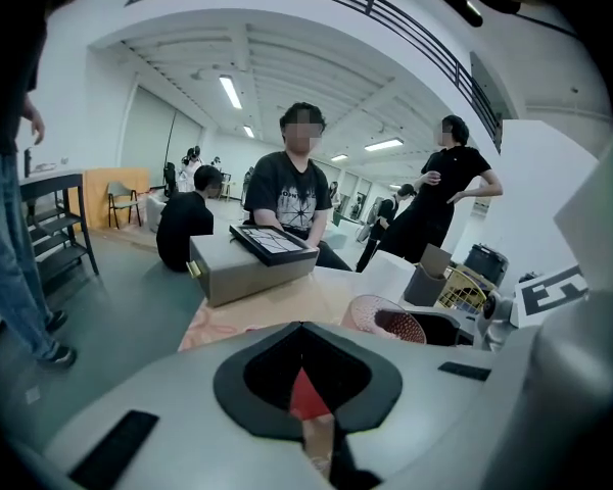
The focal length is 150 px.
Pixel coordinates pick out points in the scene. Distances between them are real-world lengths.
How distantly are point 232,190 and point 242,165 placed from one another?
0.899m

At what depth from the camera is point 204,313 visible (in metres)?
0.172

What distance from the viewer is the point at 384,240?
3.593ft

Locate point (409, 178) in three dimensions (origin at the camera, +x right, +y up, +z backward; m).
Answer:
(3.356, 2.188, -4.319)

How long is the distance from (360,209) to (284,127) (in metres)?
4.767

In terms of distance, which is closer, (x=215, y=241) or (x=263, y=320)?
(x=263, y=320)

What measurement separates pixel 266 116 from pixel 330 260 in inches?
179.23

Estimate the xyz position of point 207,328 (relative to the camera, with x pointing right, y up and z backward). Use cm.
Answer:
(-12.1, -10.3, -15.6)

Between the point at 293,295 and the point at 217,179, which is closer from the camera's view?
the point at 293,295

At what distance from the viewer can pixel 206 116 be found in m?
3.118

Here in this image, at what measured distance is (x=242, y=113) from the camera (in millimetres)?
3218

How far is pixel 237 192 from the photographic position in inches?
191.03

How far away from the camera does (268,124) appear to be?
12.548 feet

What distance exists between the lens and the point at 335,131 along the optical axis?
3369 millimetres

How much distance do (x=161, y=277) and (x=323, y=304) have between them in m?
1.349

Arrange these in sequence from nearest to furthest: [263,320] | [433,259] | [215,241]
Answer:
[263,320] → [215,241] → [433,259]

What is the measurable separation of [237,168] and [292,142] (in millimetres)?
4916

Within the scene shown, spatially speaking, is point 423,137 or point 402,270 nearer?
point 402,270

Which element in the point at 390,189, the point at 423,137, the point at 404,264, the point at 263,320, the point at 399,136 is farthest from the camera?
the point at 390,189

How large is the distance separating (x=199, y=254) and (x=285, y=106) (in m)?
4.015

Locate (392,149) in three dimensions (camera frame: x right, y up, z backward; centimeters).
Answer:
(229.2, 252.6, -342.8)

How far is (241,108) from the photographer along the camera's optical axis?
2.906m

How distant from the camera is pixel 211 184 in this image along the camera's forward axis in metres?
0.959
